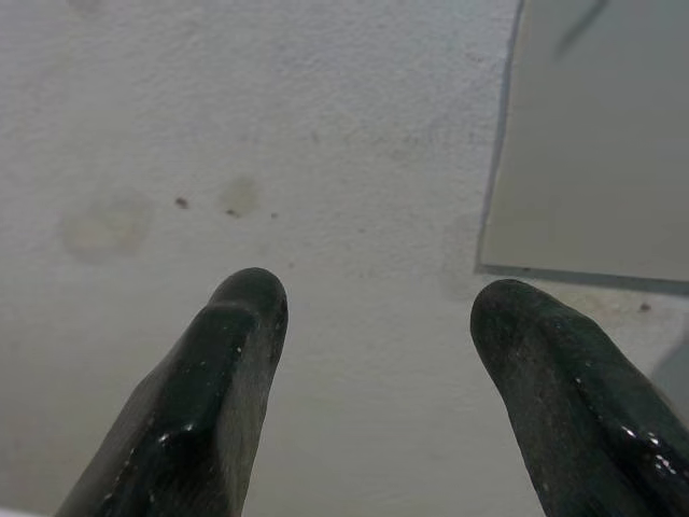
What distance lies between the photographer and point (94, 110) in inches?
10.91

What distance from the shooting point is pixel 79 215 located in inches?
12.20

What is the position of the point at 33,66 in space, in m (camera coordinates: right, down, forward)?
(-0.195, -0.119, 0.273)

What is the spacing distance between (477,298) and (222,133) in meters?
0.215

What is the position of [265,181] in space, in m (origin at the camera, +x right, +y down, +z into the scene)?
(-0.052, -0.048, 0.276)

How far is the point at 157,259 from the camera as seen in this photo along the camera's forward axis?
1.023 ft

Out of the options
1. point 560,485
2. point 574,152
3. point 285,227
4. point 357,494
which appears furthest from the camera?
point 357,494

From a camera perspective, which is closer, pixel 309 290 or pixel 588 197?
pixel 588 197

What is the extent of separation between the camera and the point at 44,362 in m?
0.367

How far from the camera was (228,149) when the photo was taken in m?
0.272

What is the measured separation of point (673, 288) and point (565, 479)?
25.0 centimetres

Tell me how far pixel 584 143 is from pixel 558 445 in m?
0.213

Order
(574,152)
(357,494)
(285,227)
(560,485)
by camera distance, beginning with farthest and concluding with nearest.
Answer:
(357,494) → (285,227) → (574,152) → (560,485)

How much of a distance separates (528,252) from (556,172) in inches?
1.94

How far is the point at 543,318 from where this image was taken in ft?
0.256

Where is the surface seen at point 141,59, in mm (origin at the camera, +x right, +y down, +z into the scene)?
(-122, -117, 260)

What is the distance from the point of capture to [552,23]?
0.218m

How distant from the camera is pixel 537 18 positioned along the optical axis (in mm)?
218

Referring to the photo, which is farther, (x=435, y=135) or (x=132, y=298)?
(x=132, y=298)

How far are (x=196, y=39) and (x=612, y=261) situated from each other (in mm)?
274

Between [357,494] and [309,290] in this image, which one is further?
[357,494]

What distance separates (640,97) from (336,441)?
30.0cm

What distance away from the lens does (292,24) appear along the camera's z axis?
239mm
